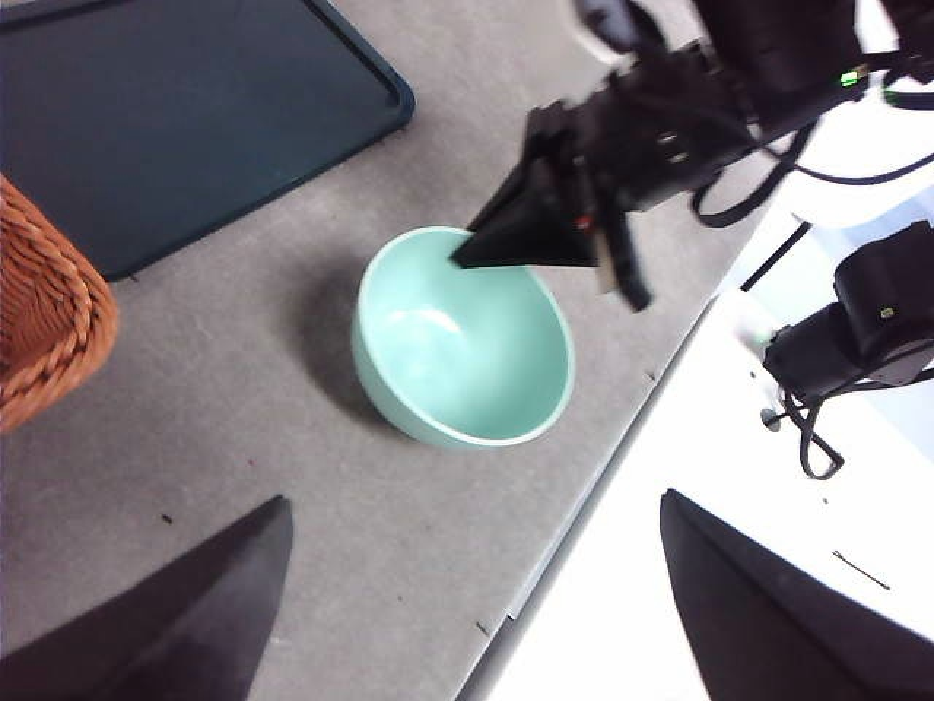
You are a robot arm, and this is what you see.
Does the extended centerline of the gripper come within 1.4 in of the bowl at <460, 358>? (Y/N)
N
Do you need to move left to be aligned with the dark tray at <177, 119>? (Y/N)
Y
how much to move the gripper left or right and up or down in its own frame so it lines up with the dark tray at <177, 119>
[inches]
left: 6.8 in / up: 2.5 in
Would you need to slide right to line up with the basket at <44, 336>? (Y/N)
N
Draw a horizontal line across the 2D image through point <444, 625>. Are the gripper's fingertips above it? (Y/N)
Y
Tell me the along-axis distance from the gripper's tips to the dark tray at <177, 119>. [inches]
11.8 in
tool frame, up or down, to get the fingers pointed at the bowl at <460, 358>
down
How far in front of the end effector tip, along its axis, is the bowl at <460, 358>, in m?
0.263 m
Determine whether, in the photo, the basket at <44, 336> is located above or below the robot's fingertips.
above
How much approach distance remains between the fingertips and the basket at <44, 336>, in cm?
14.3 cm
